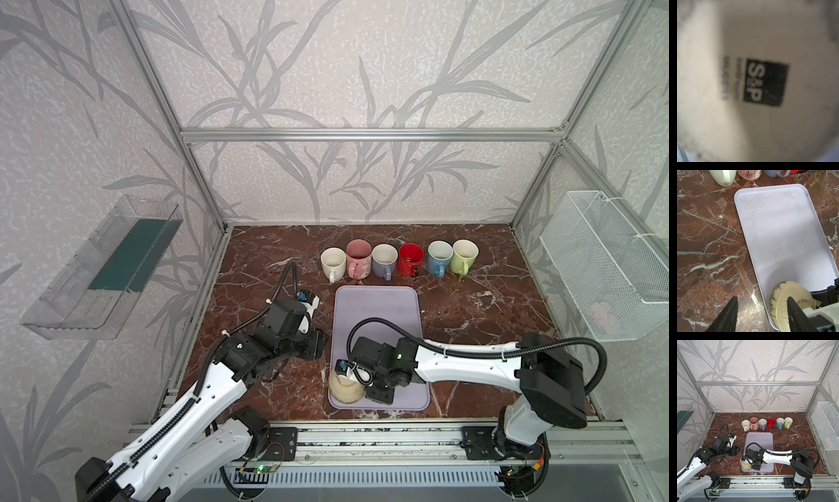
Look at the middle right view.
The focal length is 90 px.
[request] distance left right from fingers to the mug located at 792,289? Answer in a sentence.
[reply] My estimate is 6.4 cm right.
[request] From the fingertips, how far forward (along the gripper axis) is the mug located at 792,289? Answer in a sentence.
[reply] I'd say 7.6 cm.
